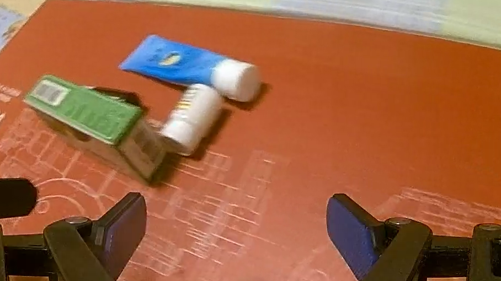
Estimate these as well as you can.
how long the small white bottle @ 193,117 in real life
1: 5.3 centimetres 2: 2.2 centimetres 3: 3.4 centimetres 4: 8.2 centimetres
1
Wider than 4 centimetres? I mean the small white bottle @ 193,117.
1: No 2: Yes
1
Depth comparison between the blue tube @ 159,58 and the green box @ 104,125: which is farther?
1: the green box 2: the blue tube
2
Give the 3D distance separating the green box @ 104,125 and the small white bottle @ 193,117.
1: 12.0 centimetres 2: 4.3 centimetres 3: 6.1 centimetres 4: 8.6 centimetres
3
